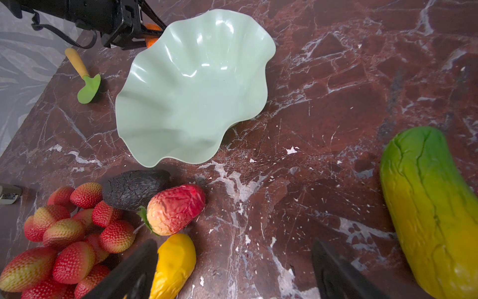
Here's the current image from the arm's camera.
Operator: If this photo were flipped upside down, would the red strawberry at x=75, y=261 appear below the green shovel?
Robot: no
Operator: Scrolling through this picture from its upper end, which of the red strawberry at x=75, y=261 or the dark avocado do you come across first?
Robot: the dark avocado
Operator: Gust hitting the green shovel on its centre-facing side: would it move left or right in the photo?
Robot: left
